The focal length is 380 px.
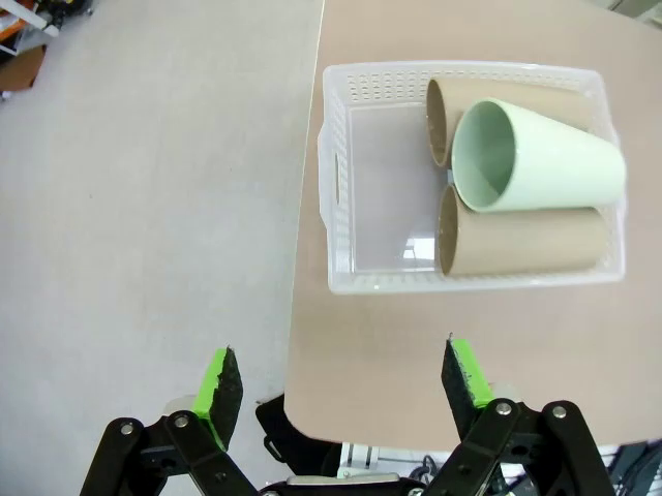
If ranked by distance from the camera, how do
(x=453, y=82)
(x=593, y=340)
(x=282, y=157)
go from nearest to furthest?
(x=453, y=82), (x=593, y=340), (x=282, y=157)

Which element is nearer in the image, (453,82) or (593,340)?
(453,82)

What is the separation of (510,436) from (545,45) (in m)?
0.460

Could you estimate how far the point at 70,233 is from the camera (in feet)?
4.858

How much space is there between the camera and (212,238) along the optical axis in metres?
1.388

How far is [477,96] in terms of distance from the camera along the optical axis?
0.995 ft

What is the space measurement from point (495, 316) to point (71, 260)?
178.4cm

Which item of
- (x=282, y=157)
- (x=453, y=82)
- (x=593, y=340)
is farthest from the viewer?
(x=282, y=157)

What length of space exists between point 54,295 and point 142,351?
1.993ft

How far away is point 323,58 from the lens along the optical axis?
0.401 metres

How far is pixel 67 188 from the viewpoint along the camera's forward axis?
1483mm

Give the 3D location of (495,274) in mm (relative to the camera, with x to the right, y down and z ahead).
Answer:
(150, 19, 318)

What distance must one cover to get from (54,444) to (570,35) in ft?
8.690

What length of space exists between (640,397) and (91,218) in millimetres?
1895

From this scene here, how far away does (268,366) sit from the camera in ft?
4.505

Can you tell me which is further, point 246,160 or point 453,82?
point 246,160

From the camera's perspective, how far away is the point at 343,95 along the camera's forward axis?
386 millimetres

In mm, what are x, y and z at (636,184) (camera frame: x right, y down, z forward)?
(370, -84, 341)

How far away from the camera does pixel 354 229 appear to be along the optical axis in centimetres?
39.8

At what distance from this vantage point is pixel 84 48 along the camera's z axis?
1491 millimetres

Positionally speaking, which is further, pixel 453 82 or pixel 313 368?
pixel 313 368

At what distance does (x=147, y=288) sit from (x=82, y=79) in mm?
1169

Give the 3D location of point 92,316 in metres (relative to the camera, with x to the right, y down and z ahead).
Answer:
(-1.093, 0.290, 1.468)
